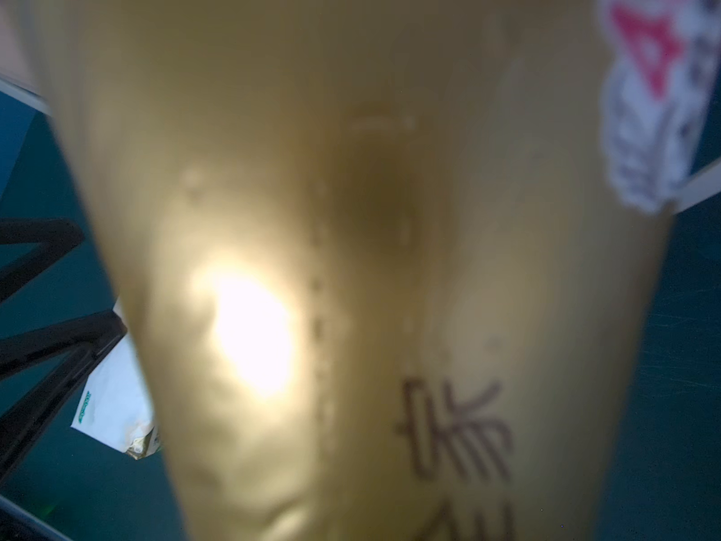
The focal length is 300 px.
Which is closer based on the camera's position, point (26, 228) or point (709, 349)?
point (26, 228)

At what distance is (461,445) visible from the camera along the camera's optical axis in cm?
6.5

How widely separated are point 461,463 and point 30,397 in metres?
0.181

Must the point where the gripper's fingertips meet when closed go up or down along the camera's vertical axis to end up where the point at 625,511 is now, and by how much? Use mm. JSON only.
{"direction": "down", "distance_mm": 126}

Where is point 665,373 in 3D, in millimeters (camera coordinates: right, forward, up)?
(247, 243, -77)

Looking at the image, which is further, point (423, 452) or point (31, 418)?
point (31, 418)

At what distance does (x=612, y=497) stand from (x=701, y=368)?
0.118 m

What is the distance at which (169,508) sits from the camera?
32.1 cm

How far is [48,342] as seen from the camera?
138 millimetres

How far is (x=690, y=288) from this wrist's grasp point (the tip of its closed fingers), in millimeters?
313

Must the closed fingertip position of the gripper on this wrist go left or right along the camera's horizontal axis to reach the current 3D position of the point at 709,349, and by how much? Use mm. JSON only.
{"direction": "right", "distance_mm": 276}

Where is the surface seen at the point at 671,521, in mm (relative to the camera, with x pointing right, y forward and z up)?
(232, 229, -174)

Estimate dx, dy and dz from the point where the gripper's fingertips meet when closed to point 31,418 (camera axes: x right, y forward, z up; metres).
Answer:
(-0.145, 0.040, -0.013)

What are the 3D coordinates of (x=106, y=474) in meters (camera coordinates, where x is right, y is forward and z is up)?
(-0.278, 0.346, -0.208)

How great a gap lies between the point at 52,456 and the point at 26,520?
0.058 meters

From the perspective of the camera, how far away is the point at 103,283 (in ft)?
1.289

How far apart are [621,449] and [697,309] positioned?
124 millimetres

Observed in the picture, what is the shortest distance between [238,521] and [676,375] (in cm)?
32.7

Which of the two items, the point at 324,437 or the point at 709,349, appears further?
the point at 709,349

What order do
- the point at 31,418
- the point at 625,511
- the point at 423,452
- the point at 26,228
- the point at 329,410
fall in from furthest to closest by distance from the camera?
the point at 625,511 → the point at 26,228 → the point at 31,418 → the point at 423,452 → the point at 329,410

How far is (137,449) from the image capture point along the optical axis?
28.8 cm

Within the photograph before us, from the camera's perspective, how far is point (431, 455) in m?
0.073

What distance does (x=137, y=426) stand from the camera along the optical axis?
29.1 cm

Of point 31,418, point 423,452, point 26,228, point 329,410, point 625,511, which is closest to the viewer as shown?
point 329,410

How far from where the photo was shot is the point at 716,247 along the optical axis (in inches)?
9.75

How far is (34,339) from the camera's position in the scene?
13.5cm

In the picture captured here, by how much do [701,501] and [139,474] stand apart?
50.3 centimetres
